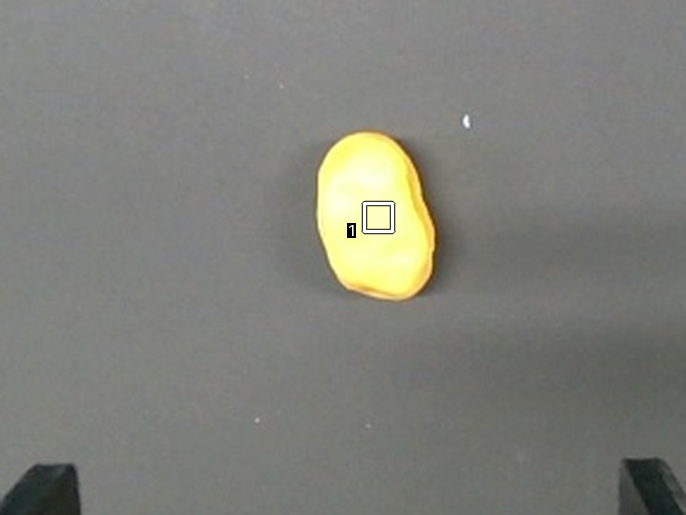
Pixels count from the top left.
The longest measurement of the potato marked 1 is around 9 cm.
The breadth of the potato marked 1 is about 6 cm.
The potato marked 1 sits 48 cm from the camera.
